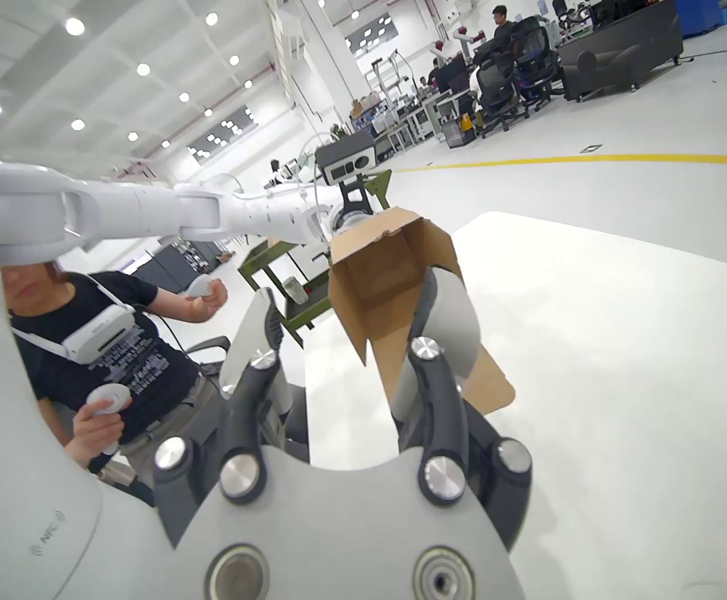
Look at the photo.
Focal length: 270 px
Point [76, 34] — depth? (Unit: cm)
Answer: Maybe 279cm.
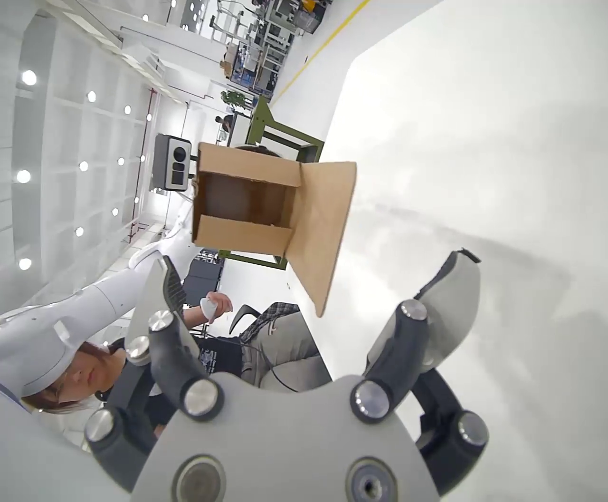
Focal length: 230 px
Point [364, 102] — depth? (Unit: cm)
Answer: Maybe 45cm.
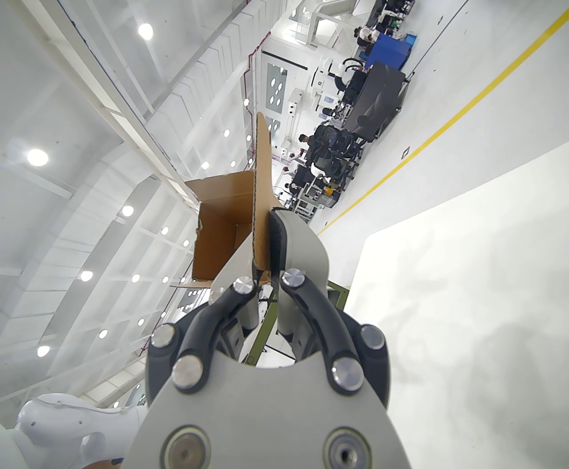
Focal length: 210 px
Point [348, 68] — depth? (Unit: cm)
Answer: Maybe 352cm.
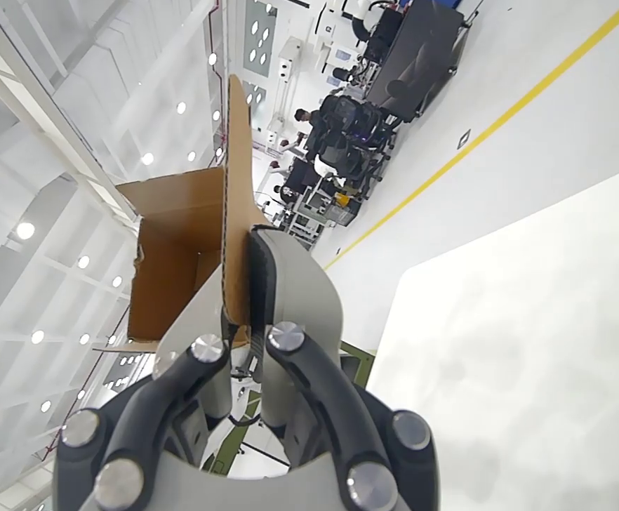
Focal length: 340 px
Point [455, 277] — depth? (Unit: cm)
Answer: Maybe 56cm.
